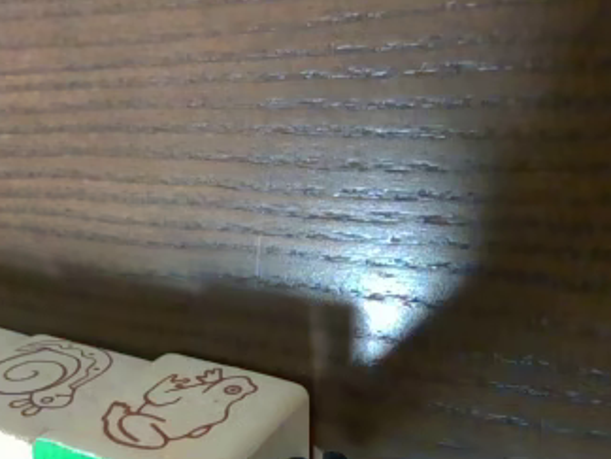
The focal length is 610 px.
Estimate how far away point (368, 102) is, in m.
0.082
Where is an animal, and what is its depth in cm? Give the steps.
Location: (187, 403)
Opposite edges: (105, 428), (256, 386)
Apparent span = √((256 - 105)² + (428 - 386)²) = 157 px
Real span ≈ 2.4 cm
Depth = focal length · real span / apparent span = 610 · 2.4 / 157 = 9.3 cm
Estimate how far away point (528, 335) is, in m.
0.081
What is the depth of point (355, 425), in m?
0.098
